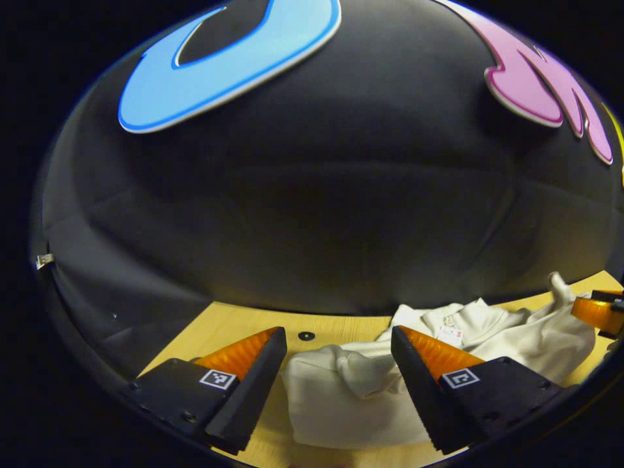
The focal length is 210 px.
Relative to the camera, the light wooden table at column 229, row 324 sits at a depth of 319 millimetres.
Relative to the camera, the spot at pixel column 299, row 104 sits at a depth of 127 millimetres.
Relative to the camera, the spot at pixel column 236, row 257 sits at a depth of 257 millimetres.
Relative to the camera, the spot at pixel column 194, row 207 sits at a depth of 216 millimetres.
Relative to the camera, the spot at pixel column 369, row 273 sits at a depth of 228 millimetres.
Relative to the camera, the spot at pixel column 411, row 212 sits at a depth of 165 millimetres.
